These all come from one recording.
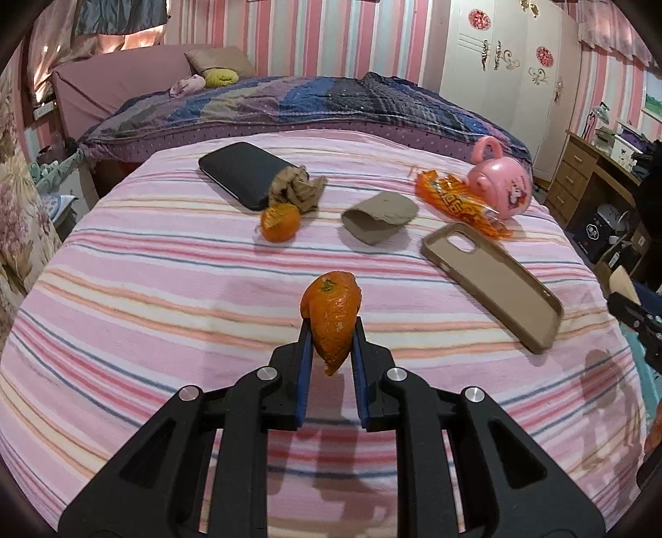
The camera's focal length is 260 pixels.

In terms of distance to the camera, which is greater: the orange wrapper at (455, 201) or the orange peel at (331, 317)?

Farther: the orange wrapper

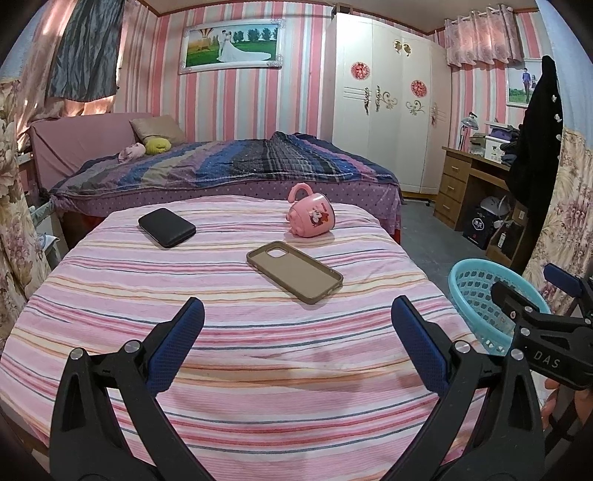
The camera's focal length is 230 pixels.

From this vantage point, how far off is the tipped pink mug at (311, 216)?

That's 41.1 centimeters.

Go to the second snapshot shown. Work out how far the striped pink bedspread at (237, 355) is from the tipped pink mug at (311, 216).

~27.2 centimeters

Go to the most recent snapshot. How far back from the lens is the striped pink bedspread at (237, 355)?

It's roughly 20.5 centimeters from the lens.

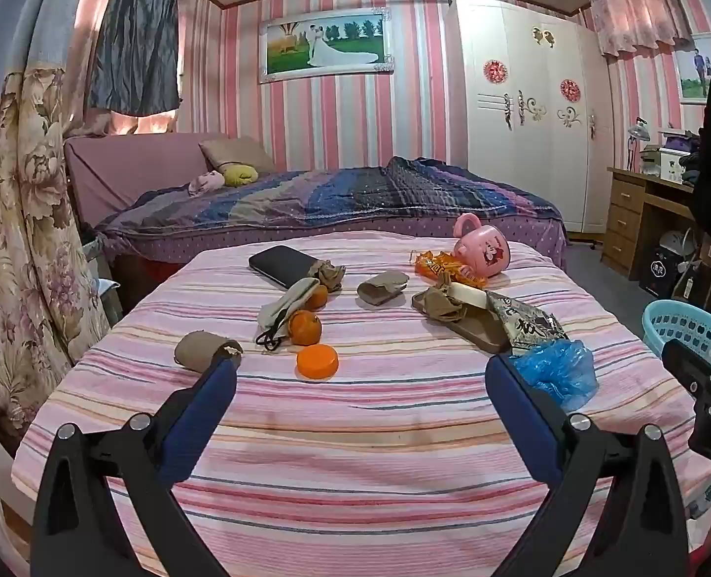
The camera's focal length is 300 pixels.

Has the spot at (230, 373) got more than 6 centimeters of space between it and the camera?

yes

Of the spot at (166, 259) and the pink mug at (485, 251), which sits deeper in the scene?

The spot at (166, 259), I'd say.

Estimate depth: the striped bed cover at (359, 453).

Looks like 19.4 centimeters.

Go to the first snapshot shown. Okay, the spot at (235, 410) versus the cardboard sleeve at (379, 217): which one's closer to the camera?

the spot at (235, 410)

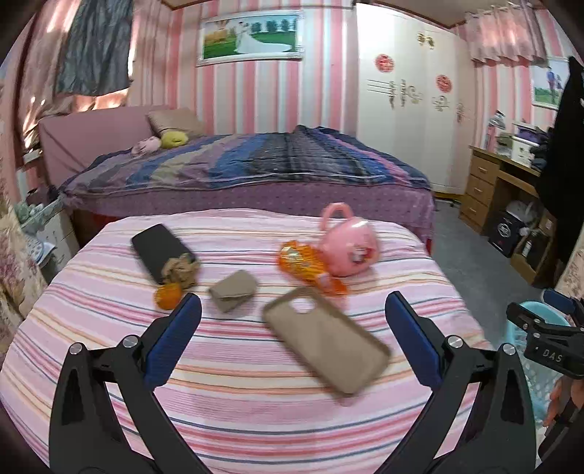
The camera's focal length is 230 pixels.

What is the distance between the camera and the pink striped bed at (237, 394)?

The depth is 16.2 centimeters.

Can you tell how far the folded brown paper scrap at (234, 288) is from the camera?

Estimated at 25.5 centimeters.

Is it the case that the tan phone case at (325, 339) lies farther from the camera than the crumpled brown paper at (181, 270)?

no

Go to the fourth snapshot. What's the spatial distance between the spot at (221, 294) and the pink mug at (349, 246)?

Close to 17.0 centimeters.

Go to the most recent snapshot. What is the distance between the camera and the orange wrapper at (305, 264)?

Close to 29.7 centimeters.

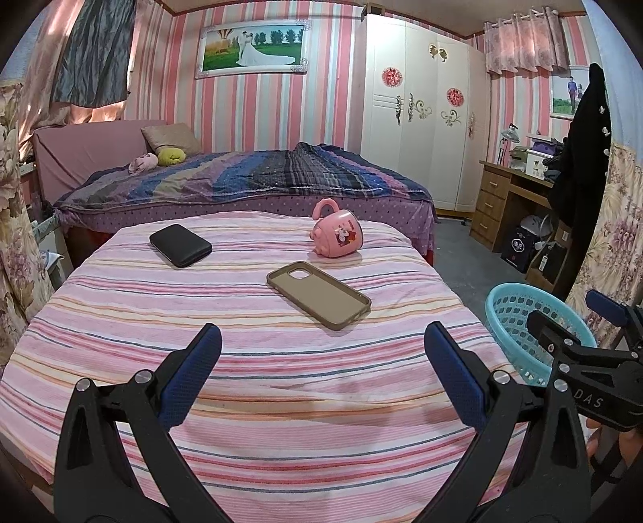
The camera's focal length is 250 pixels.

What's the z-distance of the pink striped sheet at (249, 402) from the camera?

18.4 centimeters from the camera.

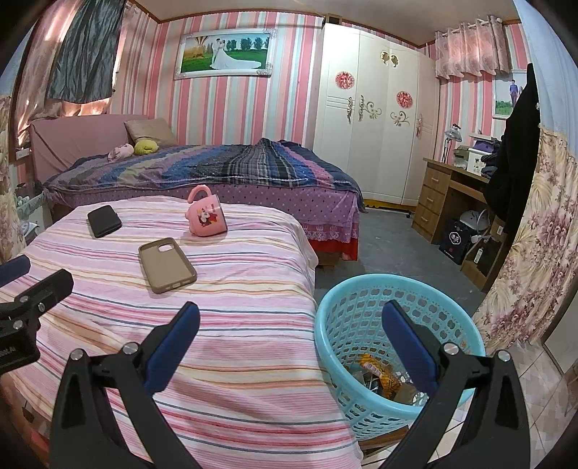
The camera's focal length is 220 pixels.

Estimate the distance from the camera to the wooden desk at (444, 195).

The wooden desk at (444, 195) sits about 156.3 centimeters away.

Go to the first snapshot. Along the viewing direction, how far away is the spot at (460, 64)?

Its depth is about 141.3 centimeters.

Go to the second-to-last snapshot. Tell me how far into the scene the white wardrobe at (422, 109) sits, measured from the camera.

203.9 centimeters.

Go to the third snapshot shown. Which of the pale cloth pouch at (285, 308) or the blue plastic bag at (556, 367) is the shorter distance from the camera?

Going with the blue plastic bag.

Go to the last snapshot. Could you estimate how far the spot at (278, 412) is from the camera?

Estimated at 15.0 centimeters.

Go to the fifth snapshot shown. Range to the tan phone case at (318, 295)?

Depth: 33.7 centimeters.

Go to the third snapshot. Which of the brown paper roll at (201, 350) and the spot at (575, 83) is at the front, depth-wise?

The brown paper roll at (201, 350) is closer.

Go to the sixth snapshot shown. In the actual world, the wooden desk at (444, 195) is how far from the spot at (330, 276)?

They're about 131.4 centimeters apart.

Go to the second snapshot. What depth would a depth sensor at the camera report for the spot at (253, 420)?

I'd estimate 14.1 centimeters.

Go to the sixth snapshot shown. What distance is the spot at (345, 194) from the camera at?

About 99.9 centimeters.

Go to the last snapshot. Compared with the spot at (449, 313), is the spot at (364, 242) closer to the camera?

no

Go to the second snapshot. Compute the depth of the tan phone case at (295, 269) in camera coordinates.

It's 34.3 centimeters away.

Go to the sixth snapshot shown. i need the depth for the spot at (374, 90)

It's roughly 194.4 centimeters from the lens.

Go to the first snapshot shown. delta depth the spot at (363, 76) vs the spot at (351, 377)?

About 195.4 centimeters.

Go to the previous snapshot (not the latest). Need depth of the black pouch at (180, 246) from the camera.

Close to 41.1 centimeters.

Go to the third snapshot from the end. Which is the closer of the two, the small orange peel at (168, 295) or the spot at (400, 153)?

Should be the small orange peel at (168, 295).

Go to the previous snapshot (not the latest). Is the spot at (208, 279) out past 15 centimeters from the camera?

yes

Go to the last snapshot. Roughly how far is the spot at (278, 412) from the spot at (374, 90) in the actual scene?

Estimated: 269.4 centimeters.

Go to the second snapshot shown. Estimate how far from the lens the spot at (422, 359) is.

Approximately 7.0 centimeters.

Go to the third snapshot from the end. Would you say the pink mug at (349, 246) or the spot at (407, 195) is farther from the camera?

The spot at (407, 195), it's more distant.

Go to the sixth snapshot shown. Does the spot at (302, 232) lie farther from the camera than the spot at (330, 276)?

no

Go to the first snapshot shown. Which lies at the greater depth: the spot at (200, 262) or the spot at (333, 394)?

Probably the spot at (200, 262).

